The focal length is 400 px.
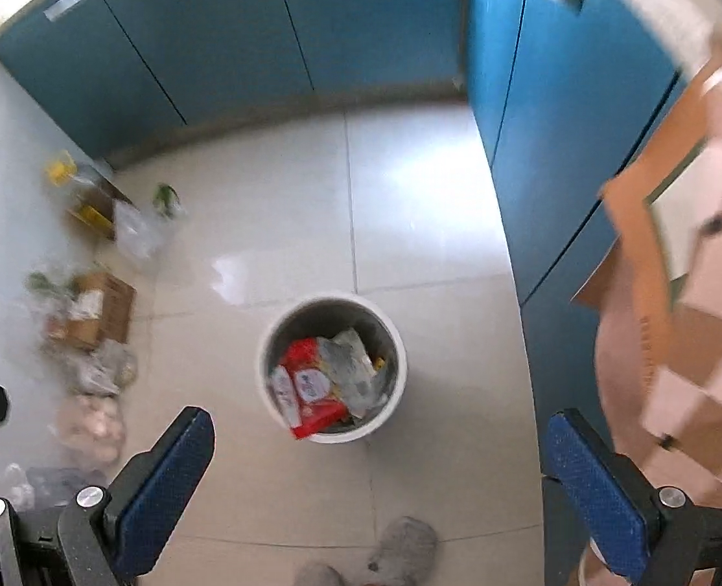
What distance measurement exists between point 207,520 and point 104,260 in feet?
2.786

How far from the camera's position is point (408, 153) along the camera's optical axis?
105.1 cm

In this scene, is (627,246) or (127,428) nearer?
(627,246)

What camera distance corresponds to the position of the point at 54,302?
860mm

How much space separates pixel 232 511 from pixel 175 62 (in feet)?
3.659

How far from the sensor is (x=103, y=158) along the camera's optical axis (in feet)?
3.753

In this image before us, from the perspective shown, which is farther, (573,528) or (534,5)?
(573,528)

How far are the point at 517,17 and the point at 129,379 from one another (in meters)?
1.190

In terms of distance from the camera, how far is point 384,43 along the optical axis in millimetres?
865

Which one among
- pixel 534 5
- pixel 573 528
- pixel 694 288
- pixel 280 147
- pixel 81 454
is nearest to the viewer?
pixel 694 288

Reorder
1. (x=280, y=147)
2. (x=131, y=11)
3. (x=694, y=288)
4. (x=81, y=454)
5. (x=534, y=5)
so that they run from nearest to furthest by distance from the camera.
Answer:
(x=694, y=288)
(x=534, y=5)
(x=131, y=11)
(x=81, y=454)
(x=280, y=147)

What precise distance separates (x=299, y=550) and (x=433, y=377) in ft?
1.661

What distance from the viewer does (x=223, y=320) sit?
3.214ft

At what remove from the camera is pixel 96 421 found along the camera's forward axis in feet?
2.896

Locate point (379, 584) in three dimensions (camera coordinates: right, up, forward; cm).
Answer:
(3.1, -62.8, 70.5)

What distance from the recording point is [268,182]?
1.095 metres

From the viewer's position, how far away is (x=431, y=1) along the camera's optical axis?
0.737 m

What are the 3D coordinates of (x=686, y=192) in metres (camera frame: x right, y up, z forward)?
(0.205, 0.064, 0.189)

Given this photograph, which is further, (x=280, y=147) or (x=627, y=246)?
(x=280, y=147)

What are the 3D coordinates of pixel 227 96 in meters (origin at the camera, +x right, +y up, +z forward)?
(-0.380, 0.548, 0.992)

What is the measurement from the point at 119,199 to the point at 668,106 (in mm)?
1308

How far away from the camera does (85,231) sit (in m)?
1.101

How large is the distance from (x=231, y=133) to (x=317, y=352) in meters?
0.853
